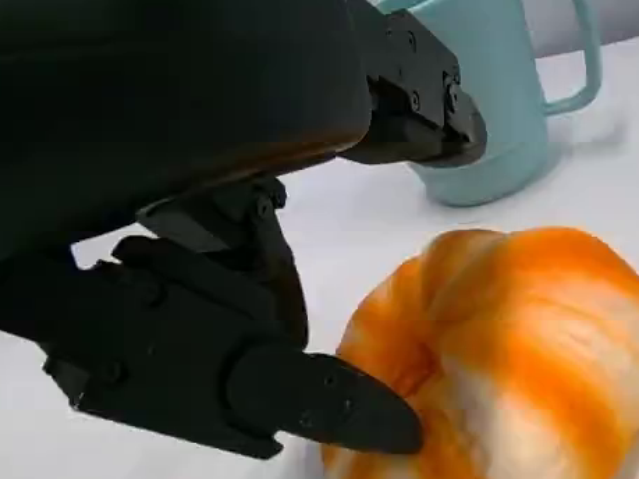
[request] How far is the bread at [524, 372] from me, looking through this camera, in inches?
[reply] 4.5 inches
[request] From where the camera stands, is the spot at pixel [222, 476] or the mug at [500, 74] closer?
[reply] The spot at pixel [222, 476]
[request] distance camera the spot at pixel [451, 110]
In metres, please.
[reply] 0.139 metres
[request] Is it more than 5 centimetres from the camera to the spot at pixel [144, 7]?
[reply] Yes
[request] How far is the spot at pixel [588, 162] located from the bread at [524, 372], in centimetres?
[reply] 18.5 centimetres
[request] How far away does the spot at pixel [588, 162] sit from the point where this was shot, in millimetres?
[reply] 262 millimetres
